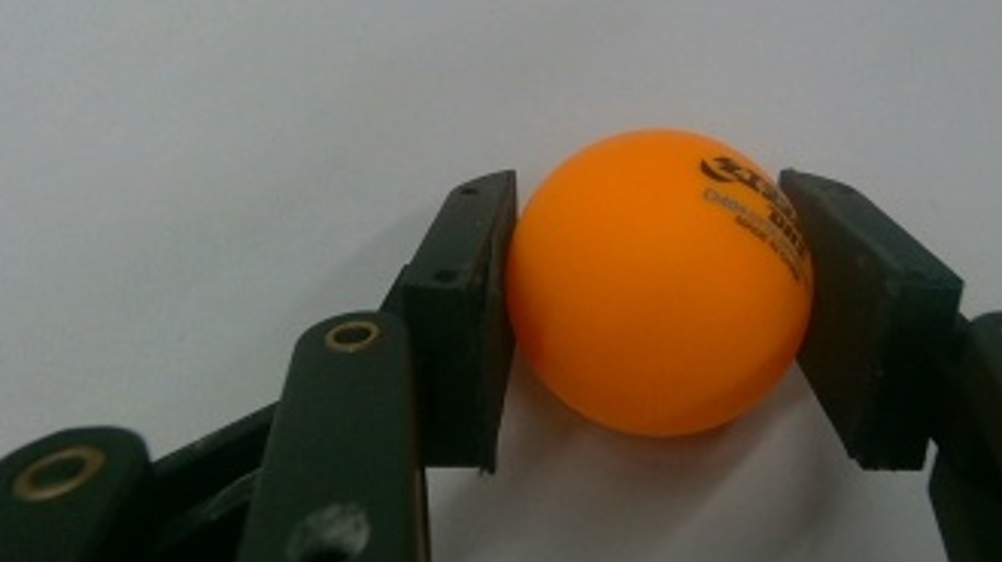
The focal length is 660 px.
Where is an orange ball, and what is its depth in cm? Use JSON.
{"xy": [657, 253], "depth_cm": 6.5}
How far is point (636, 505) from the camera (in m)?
0.10
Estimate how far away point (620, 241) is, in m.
0.07
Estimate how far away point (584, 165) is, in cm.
7.4
